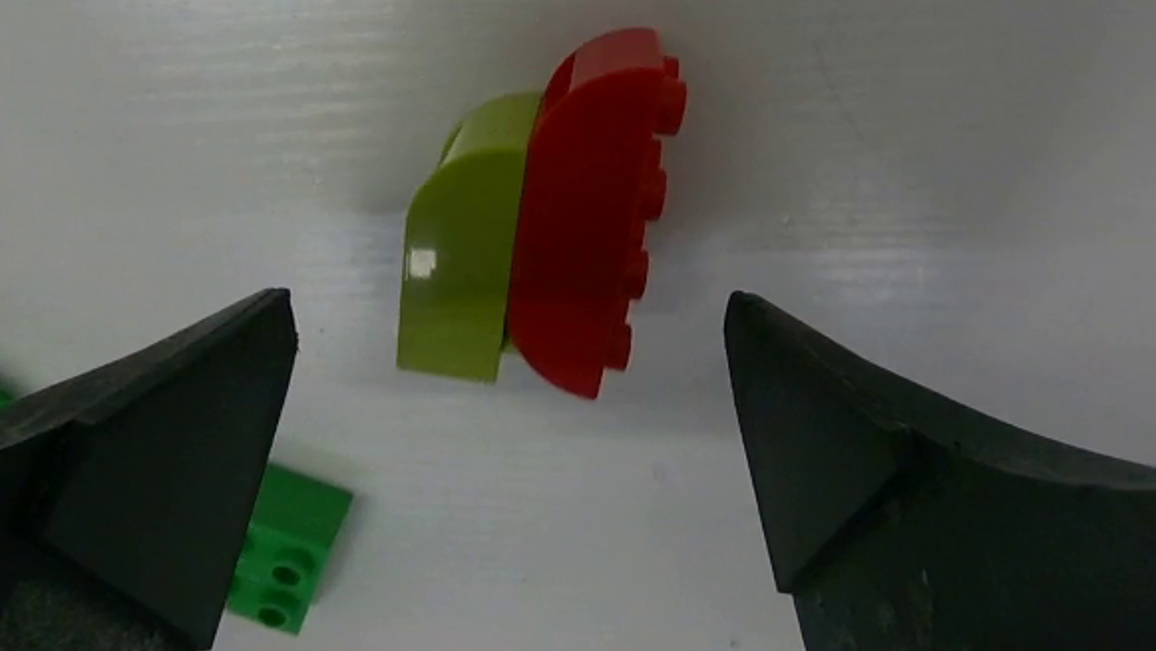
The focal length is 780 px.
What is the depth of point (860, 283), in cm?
16.1
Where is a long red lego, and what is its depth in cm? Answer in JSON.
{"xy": [591, 198], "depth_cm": 12.8}
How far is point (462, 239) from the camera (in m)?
0.133
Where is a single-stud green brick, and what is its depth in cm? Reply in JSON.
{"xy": [301, 514], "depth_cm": 19.1}
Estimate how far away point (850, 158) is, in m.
0.151
